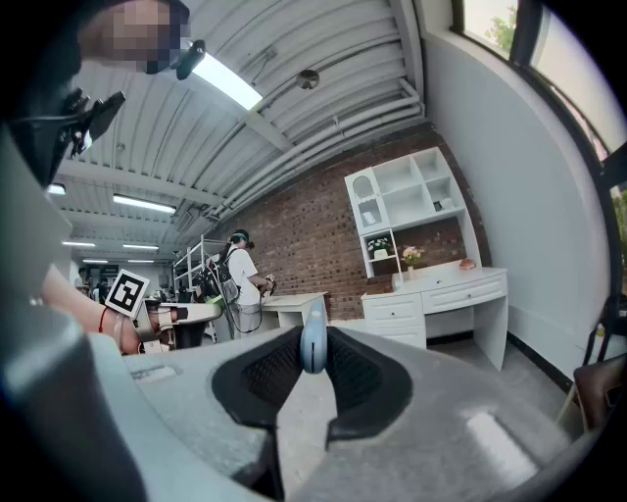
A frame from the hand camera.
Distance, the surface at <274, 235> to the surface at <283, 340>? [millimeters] 2352 millimeters
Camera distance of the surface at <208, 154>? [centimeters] 172.3 centimeters
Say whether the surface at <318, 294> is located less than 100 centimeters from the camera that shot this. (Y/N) N
